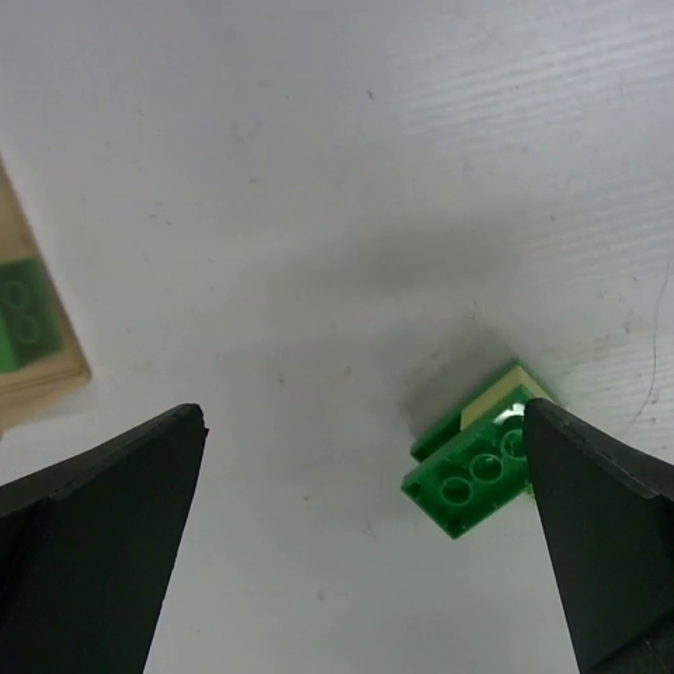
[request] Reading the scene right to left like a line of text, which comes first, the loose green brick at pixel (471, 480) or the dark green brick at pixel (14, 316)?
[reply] the loose green brick
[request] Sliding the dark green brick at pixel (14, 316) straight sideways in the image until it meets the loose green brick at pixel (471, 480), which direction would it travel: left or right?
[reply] right
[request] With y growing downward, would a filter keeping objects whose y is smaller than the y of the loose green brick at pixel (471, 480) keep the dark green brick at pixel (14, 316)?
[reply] yes
